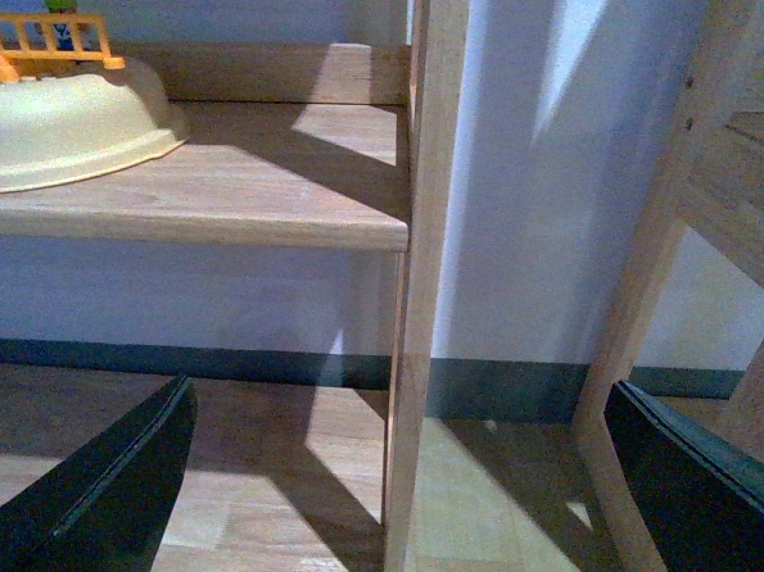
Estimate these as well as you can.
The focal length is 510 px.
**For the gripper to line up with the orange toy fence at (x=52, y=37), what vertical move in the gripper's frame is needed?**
Just 0.047 m up.

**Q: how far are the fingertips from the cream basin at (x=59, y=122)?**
The gap is 0.297 m.

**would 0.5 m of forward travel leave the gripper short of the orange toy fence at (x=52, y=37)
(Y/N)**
N.

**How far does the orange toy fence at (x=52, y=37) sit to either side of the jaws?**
0.206 m left, more or less.

